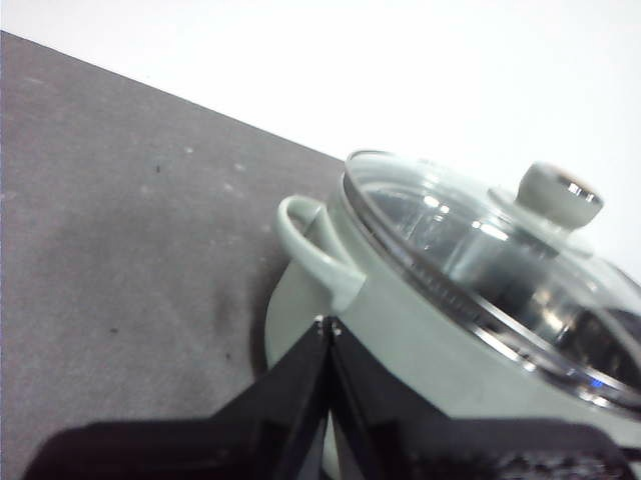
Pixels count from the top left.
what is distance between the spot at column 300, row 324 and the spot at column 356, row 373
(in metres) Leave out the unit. 0.164
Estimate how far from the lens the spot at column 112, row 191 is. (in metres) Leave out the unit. 0.409
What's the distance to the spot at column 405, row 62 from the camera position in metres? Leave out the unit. 0.759
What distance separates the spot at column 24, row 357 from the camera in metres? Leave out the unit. 0.240
